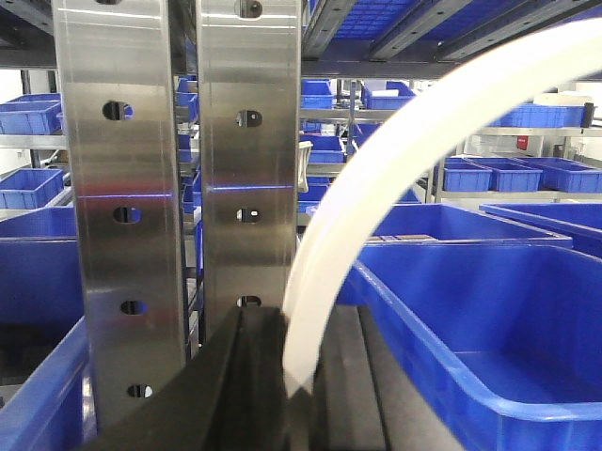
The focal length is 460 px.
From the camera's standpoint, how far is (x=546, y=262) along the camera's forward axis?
635mm

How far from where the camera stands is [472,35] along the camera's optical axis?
800 mm

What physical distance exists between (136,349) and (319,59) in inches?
30.68

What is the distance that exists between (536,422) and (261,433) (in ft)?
0.659

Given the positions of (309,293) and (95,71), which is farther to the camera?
(95,71)

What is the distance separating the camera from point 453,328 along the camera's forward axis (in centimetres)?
64.8

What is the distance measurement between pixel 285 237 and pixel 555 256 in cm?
53.6

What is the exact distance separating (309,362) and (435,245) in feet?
1.906

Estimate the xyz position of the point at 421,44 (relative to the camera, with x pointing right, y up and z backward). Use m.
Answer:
(0.255, 0.315, -0.908)

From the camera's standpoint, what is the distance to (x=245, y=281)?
0.230 m

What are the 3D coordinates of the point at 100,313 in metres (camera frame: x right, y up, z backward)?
(-0.091, -0.051, -0.222)

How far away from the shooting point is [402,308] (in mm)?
372

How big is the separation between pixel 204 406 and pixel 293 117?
0.513 feet

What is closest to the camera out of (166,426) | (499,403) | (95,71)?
(166,426)

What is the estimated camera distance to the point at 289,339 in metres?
0.090

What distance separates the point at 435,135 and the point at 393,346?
0.355 m

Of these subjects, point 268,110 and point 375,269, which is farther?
point 375,269

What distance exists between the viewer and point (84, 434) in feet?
0.981

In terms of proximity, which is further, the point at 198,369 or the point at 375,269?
the point at 375,269

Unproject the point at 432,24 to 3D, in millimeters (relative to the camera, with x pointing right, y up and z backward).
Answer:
(203, 260, -669)

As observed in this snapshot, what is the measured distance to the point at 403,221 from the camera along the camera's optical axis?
3.411ft

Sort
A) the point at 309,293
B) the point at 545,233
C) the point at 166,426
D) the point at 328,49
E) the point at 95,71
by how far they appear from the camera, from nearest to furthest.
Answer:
the point at 166,426 < the point at 309,293 < the point at 95,71 < the point at 545,233 < the point at 328,49

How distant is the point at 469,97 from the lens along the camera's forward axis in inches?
3.14
